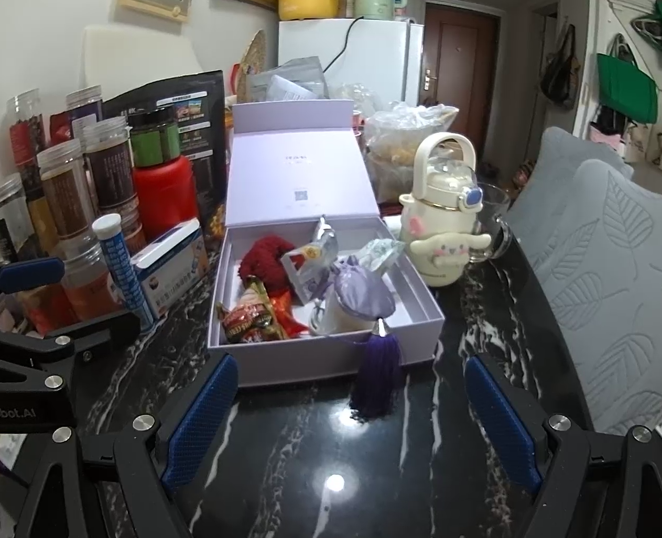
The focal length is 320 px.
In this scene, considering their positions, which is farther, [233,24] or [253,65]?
[233,24]

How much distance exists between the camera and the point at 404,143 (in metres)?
0.549

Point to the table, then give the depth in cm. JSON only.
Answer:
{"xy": [358, 509], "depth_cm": 19.6}

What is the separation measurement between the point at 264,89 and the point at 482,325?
0.681 meters

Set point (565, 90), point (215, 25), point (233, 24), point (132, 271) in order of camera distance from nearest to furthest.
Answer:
1. point (132, 271)
2. point (215, 25)
3. point (233, 24)
4. point (565, 90)

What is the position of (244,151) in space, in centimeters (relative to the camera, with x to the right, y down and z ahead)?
(-14.9, -19.9, 51.1)

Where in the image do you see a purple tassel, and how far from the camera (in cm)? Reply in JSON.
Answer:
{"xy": [377, 368], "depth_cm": 26.0}

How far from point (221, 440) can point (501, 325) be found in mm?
338

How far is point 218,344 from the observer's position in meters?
0.283

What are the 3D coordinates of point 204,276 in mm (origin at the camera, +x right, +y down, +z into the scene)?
(-180, 11, 435)

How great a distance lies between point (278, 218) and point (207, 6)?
71.2 centimetres

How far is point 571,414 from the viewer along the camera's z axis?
0.244 metres

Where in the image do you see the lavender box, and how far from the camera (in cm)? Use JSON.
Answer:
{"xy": [306, 357], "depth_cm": 28.2}

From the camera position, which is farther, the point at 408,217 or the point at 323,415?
the point at 408,217

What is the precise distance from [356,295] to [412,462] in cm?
15.6

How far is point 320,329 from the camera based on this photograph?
33.7 centimetres

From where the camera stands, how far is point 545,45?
1.897 metres

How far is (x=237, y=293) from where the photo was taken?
1.310 feet

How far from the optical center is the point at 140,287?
32.1cm

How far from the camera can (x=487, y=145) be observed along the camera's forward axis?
336.3cm
